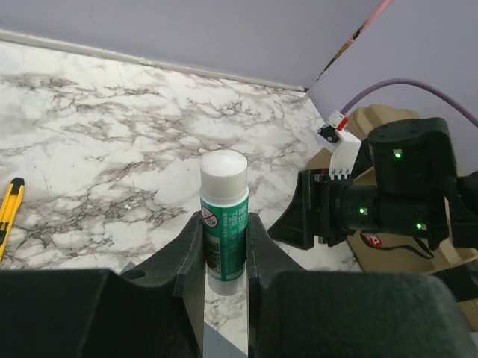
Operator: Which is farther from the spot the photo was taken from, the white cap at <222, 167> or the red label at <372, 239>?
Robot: From the camera's viewpoint, the farther of the white cap at <222, 167> and the red label at <372, 239> is the red label.
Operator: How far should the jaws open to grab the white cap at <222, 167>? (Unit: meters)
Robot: For the white cap at <222, 167>, the width is 0.017 m.
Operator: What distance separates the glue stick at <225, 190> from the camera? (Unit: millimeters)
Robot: The distance from the camera to the glue stick at <225, 190> is 106 mm.
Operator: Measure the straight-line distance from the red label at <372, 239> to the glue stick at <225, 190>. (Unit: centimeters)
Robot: The distance separating the red label at <372, 239> and the glue stick at <225, 190> is roughly 56.6 cm.
